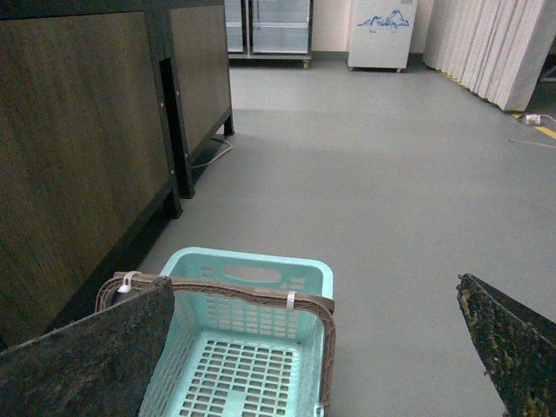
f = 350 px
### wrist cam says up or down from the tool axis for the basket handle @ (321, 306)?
down

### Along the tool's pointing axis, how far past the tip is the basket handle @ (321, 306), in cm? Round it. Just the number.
21

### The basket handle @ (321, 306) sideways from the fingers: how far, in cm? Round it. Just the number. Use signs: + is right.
4

